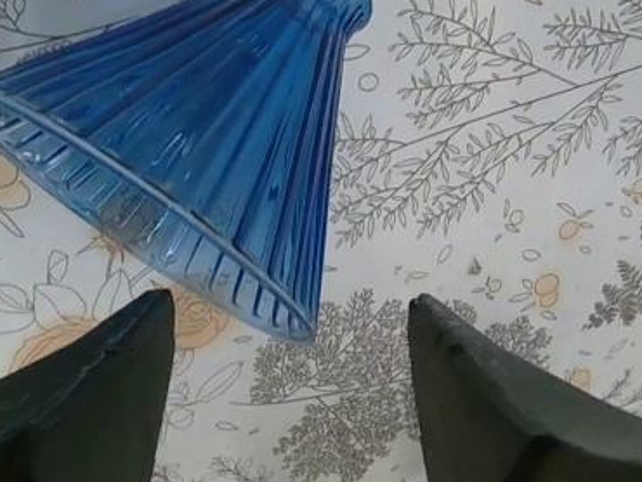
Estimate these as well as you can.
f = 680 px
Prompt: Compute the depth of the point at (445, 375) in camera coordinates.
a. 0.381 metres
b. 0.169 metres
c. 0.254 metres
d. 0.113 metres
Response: d.

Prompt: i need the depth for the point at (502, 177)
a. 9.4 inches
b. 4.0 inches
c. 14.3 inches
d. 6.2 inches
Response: a.

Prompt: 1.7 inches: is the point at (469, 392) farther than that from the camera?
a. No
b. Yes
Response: b.

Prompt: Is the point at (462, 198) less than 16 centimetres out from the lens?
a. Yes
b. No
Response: b.

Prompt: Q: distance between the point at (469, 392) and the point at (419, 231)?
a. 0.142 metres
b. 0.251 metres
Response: a.

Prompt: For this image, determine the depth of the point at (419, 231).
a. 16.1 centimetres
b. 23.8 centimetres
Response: b.

